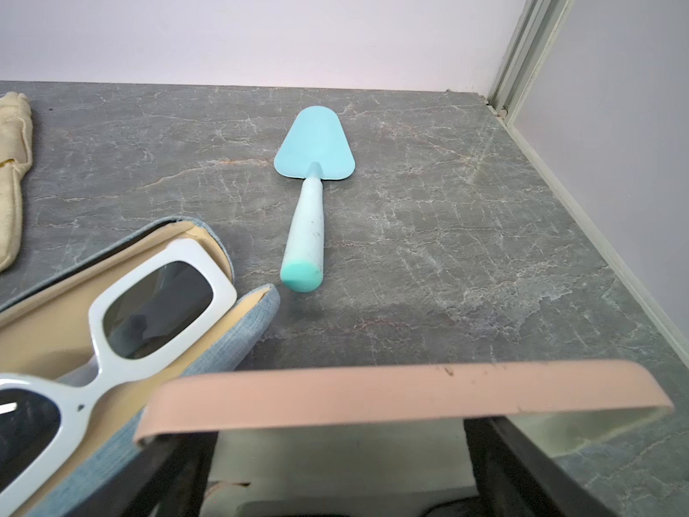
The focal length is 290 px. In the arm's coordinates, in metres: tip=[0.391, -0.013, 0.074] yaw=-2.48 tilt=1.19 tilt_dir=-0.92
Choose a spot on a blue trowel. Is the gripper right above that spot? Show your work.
Blue trowel: at (310, 210)
Spot straight below the gripper: (339, 417)
Offset right in the picture ≈ -0.020 m
Offset up in the picture ≈ 0.134 m
Picture right, in the arm's axes = (cos(yaw), sin(yaw)) = (cos(-2.48), sin(-2.48)) = (-0.789, -0.614)
Picture up, in the arm's axes = (-sin(yaw), cos(yaw)) = (0.614, -0.789)
Move = offset right × picture right + offset up × picture up = -0.020 × (-0.789, -0.614) + 0.134 × (0.614, -0.789) = (0.098, -0.093) m
New position = tip + move = (0.391, -0.013) + (0.098, -0.093) = (0.489, -0.106) m
Length of the move = √(0.098² + (-0.093)²) = 0.135 m
Lined up (within 0.02 m)? 0.135 ≥ 0.02, so no
